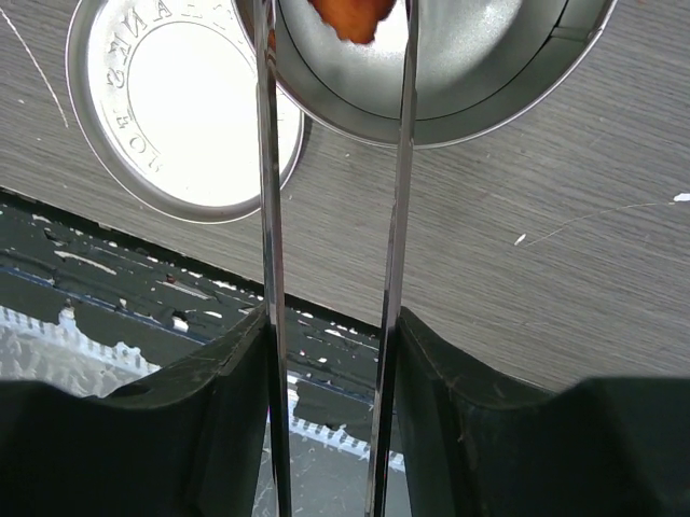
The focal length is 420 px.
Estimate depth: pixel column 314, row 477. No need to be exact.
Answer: Roughly 389 mm
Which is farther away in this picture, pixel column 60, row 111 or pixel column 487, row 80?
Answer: Pixel column 60, row 111
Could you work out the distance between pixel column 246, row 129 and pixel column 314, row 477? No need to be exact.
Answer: Roughly 313 mm
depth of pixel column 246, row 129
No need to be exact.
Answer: Roughly 242 mm
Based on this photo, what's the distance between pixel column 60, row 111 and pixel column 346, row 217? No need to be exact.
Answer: Roughly 190 mm
